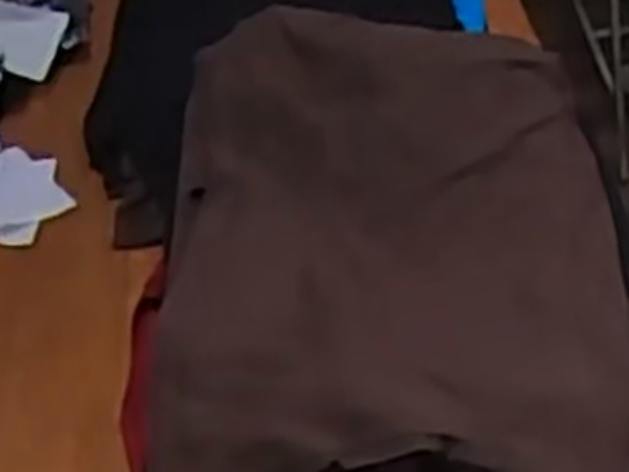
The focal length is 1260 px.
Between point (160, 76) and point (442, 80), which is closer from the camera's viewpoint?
point (442, 80)

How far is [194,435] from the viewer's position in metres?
0.834

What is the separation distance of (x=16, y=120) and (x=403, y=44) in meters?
0.449

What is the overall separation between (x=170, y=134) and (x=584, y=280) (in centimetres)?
43.0

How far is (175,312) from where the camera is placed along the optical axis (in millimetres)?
920

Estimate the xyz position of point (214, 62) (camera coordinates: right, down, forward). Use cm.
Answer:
(-8.3, -14.4, 106.7)

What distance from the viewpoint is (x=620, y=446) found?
0.781m

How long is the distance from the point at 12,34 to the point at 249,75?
402 mm

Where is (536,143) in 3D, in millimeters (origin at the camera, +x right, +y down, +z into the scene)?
(185, -78, 1048)

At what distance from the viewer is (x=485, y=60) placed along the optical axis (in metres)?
1.084

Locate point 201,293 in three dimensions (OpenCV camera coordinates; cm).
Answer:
(-8.2, 4.2, 92.2)

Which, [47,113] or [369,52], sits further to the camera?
[47,113]

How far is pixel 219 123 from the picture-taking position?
1.045 meters

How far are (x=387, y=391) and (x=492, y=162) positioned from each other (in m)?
0.309

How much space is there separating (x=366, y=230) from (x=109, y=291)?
279 mm

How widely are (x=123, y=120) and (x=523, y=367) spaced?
539mm

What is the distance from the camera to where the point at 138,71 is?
1277mm

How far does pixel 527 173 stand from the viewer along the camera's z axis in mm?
1030

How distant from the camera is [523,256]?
964mm

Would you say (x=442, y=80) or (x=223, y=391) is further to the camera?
(x=442, y=80)

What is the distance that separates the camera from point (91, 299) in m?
1.133

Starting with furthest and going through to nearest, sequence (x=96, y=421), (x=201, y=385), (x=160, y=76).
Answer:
(x=160, y=76)
(x=96, y=421)
(x=201, y=385)

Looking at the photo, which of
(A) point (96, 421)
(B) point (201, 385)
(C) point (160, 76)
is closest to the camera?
(B) point (201, 385)
